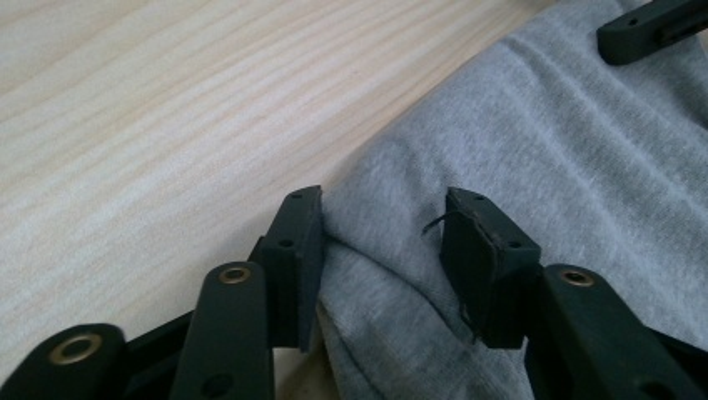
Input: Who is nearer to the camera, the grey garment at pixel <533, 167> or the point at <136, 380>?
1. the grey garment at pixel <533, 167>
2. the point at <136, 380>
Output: 2
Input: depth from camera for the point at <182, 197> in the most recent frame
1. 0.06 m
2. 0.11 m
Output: 2
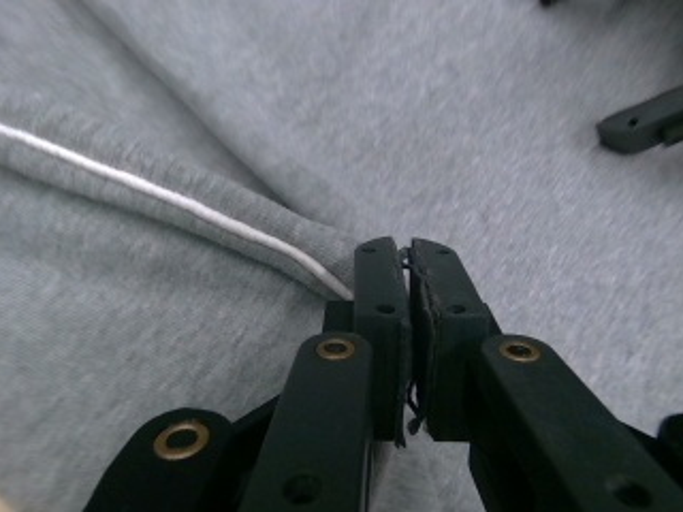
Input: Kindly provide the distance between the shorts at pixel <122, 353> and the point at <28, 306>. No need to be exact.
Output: 0.03 m.
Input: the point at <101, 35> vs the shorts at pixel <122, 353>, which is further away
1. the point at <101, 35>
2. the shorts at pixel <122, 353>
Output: 1
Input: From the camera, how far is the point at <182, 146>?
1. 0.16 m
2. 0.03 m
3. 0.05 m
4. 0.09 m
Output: 1
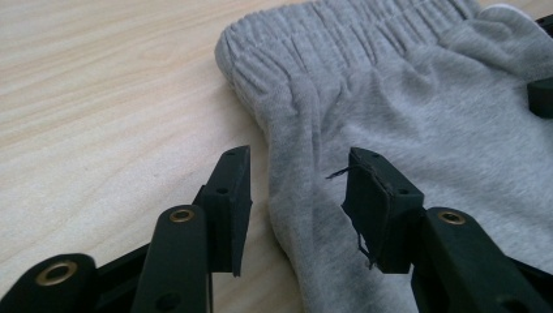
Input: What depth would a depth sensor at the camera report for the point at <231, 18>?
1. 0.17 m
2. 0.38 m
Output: 1
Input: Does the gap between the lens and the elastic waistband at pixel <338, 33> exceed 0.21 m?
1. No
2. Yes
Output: 1
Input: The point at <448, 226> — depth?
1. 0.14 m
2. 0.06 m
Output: 2
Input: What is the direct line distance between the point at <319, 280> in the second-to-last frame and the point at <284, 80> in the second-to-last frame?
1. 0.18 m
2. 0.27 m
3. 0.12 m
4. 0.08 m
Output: 4
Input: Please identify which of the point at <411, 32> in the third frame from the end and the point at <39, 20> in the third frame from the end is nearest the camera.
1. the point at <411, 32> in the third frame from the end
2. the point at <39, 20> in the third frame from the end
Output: 2
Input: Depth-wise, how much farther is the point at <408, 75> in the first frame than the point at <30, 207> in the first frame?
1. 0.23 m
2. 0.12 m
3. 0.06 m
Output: 3
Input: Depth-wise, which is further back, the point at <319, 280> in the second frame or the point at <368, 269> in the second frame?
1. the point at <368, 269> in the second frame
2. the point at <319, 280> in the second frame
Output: 2
